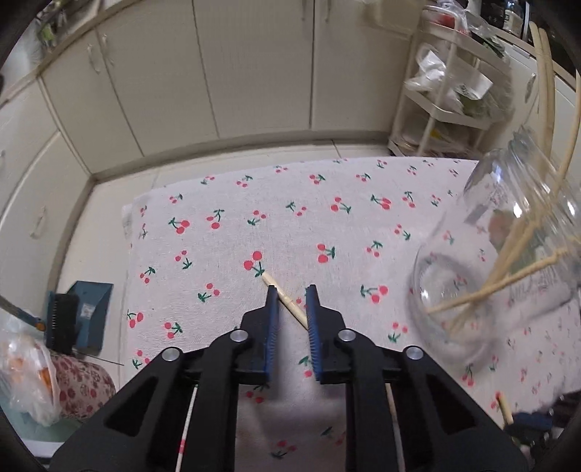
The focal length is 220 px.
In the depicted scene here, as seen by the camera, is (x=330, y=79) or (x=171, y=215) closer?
(x=171, y=215)

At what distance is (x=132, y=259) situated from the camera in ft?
0.514

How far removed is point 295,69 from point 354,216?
2.286 ft

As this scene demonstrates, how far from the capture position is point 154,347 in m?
0.120

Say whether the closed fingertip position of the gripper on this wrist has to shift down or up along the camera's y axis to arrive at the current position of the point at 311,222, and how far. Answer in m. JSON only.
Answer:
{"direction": "up", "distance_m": 0.046}

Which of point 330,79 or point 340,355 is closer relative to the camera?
point 340,355

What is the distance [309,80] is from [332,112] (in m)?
0.167

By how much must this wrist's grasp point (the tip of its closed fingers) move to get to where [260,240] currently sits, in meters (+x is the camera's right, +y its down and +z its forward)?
(-0.021, -0.032, 0.034)

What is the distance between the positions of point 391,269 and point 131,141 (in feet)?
3.417

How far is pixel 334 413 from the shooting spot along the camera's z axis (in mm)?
103

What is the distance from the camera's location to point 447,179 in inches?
8.15

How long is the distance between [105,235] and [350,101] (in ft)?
3.610

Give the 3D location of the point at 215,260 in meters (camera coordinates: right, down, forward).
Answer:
(-0.053, 0.017, 0.157)

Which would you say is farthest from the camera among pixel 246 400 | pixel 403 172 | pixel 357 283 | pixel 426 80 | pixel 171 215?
pixel 426 80

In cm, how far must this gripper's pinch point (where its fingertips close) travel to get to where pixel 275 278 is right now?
1.9

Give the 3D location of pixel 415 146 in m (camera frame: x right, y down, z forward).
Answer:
(0.483, -0.343, 0.705)

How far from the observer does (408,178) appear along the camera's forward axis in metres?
0.202

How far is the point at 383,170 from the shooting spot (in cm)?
20.5

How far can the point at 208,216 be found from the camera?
0.178 meters

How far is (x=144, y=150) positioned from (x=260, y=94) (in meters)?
0.566

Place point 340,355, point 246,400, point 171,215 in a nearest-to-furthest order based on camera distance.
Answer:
point 340,355 → point 246,400 → point 171,215

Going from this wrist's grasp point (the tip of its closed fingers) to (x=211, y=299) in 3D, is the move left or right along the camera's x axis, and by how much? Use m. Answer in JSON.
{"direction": "left", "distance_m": 0.052}

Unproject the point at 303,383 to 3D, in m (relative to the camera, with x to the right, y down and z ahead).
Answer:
(0.009, 0.089, 0.115)

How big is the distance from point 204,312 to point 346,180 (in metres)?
0.160

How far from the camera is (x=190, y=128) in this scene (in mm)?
757

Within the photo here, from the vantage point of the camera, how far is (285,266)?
150 mm

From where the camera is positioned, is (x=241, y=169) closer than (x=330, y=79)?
No
